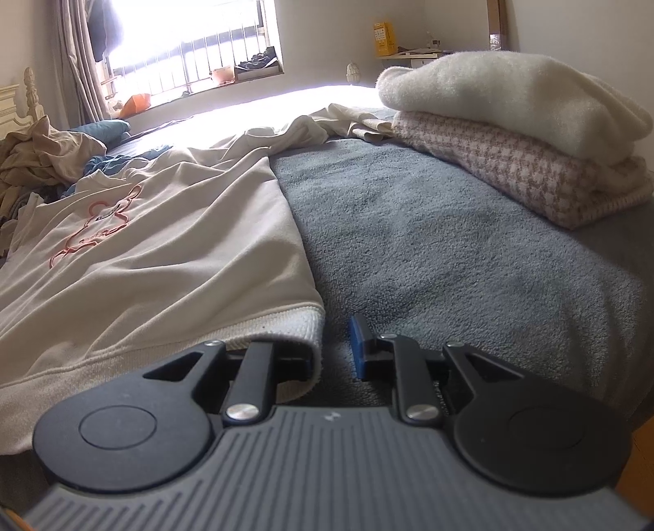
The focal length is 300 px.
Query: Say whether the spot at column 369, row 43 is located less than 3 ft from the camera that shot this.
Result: nope
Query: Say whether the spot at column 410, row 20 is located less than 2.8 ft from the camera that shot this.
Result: nope
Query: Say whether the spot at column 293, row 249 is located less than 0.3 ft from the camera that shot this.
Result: nope
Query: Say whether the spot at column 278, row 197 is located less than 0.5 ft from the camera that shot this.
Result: nope
